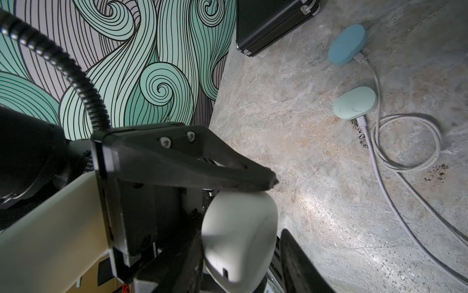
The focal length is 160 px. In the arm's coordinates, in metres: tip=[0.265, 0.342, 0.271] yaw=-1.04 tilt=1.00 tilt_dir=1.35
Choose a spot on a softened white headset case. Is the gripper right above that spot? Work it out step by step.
Softened white headset case: pixel (238, 228)
Spot straight below the gripper: (362, 196)
Gap right in the picture ≈ 0.013 m (measured in the arm's xy plane; from this camera angle, the point appears left of the landing spot)
Gap up in the picture ≈ 0.011 m (measured in the arm's xy plane; from this camera angle, the point appears below the landing spot)
Picture right, in the arm's axes = (cos(yaw), sin(yaw)) = (cos(-1.04), sin(-1.04)) = (0.506, -0.862)
Picture up, in the arm's axes = (-sin(yaw), cos(yaw)) = (0.862, 0.506)
Move = gap right · picture right + gap up · picture up = 0.013 · (0.506, -0.862) + 0.011 · (0.862, 0.506) = (0.016, -0.006) m
New position = tip + move = (0.265, 0.342) + (0.016, -0.006) = (0.281, 0.336) m
Length of the move = √(0.016² + (-0.006)²) = 0.017 m
Lined up (within 0.02 m)? 0.017 < 0.02, so yes
